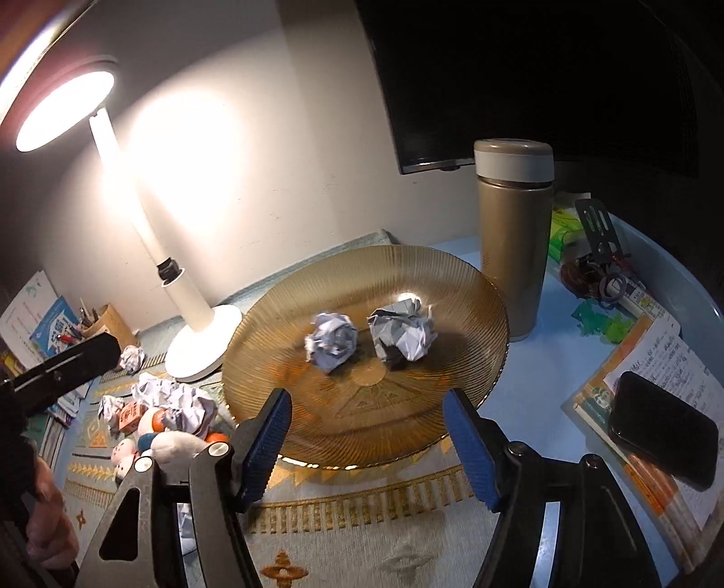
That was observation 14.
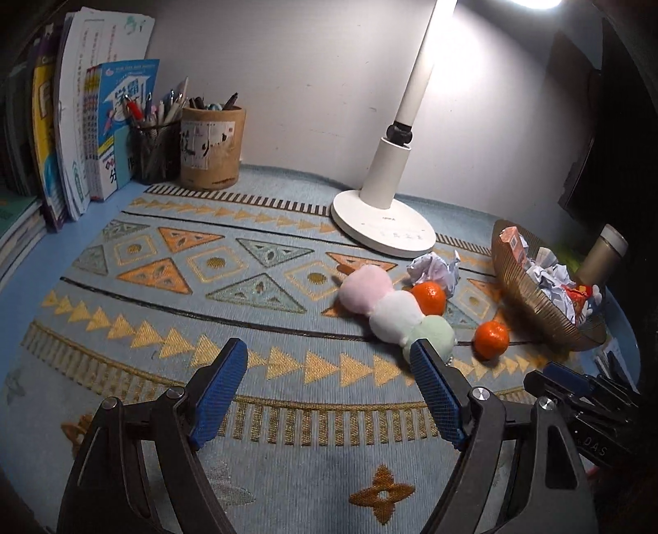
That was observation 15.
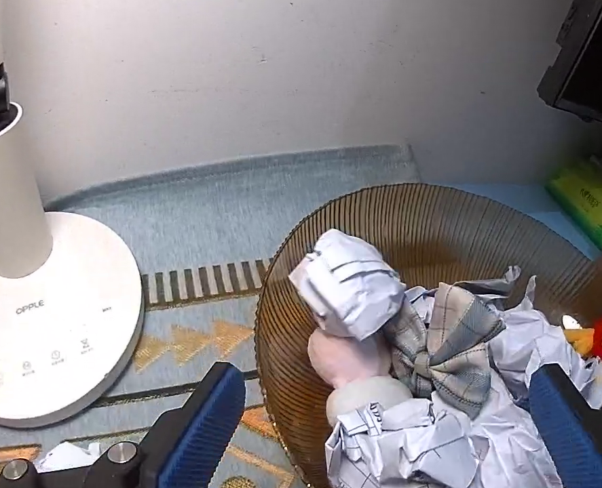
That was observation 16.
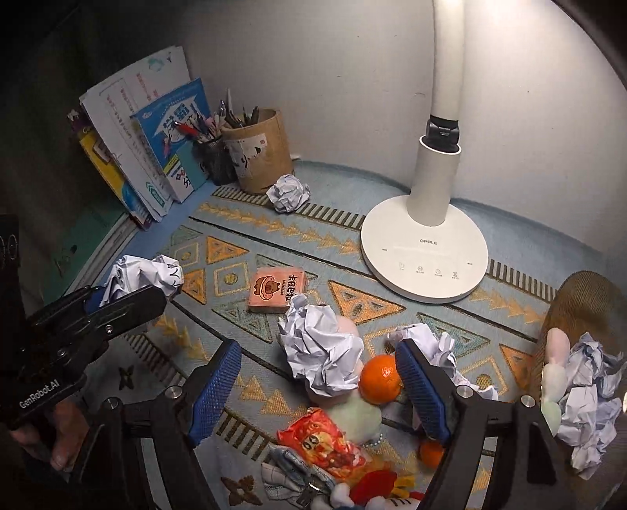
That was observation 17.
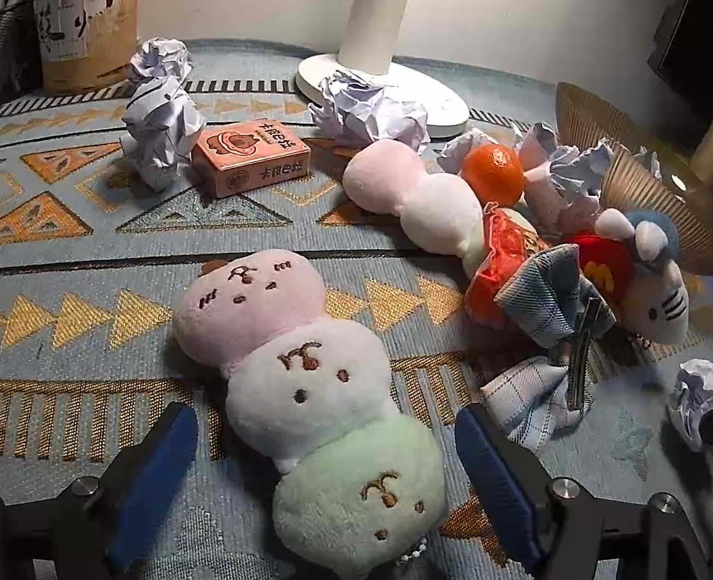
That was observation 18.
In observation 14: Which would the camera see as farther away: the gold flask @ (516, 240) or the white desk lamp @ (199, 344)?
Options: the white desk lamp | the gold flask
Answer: the white desk lamp
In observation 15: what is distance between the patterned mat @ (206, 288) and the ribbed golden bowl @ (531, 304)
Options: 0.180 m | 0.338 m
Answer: 0.338 m
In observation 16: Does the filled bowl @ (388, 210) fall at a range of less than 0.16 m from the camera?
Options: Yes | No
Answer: No
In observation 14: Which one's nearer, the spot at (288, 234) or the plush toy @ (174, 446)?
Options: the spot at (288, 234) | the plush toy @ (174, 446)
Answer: the plush toy @ (174, 446)
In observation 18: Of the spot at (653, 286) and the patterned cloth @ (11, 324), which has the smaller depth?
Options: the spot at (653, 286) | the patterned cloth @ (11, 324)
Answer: the patterned cloth @ (11, 324)
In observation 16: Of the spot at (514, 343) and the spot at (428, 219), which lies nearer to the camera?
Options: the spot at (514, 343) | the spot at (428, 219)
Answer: the spot at (514, 343)
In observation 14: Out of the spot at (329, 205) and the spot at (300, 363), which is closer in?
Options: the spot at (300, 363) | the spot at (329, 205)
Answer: the spot at (300, 363)
